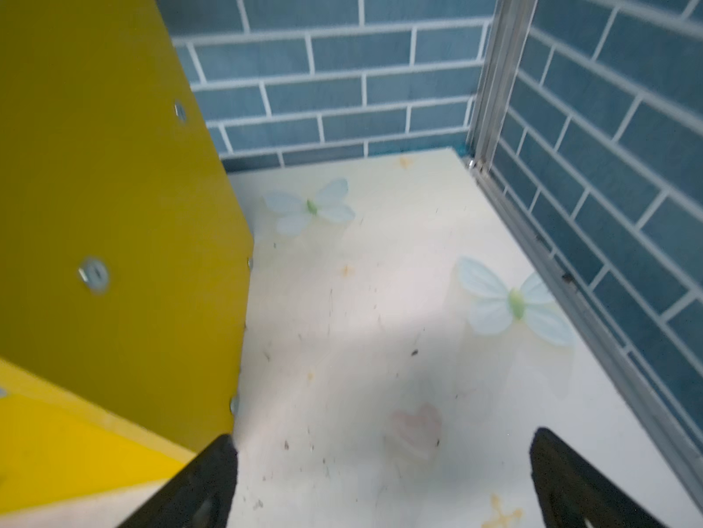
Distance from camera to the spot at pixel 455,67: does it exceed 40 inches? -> no
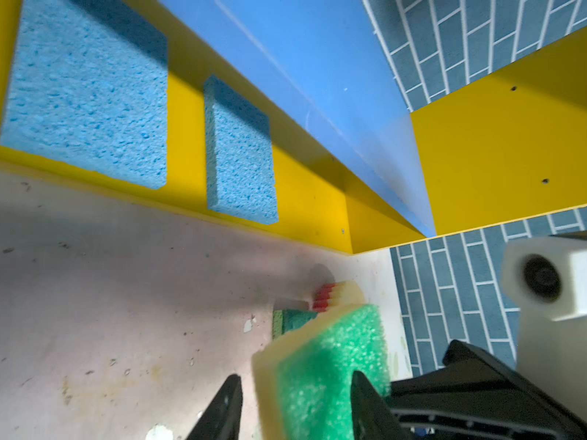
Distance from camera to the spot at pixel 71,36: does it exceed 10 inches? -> no
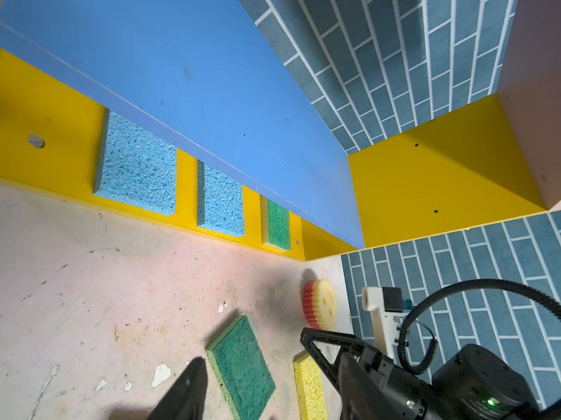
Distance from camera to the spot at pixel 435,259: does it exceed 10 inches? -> yes
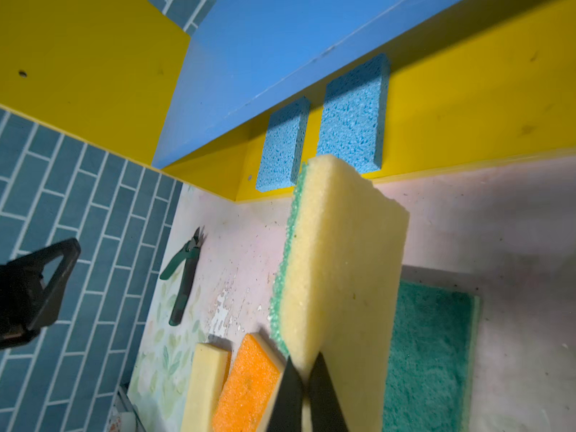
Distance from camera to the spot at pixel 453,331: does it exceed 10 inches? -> no
